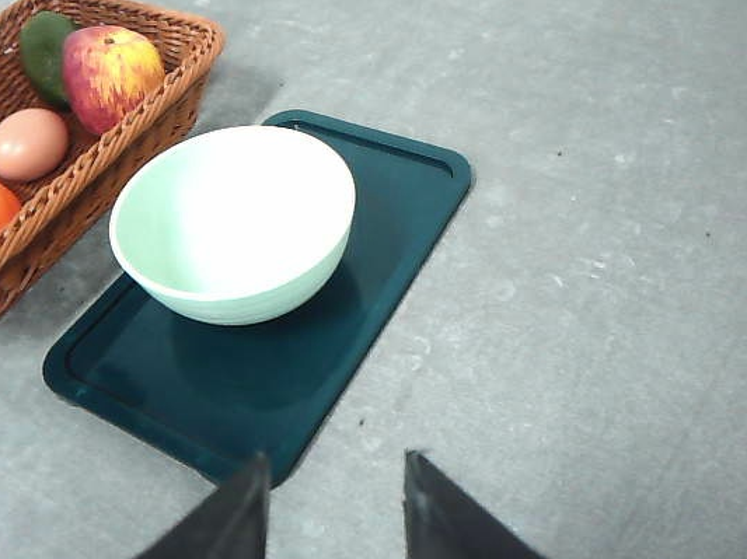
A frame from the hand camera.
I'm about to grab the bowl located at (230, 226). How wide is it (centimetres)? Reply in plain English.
To fit around the bowl located at (230, 226), the fingers should spread 12.8 cm.
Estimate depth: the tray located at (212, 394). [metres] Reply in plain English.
From where the picture was taken, the tray located at (212, 394) is about 0.345 m away.
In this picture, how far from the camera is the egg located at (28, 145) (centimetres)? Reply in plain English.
The egg located at (28, 145) is at a depth of 43.0 cm.
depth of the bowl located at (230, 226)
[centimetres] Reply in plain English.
From where the picture was taken, the bowl located at (230, 226) is about 39.8 cm away.
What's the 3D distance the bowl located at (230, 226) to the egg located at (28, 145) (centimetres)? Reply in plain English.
In the real scene, the bowl located at (230, 226) and the egg located at (28, 145) are separated by 15.6 cm, point to point.
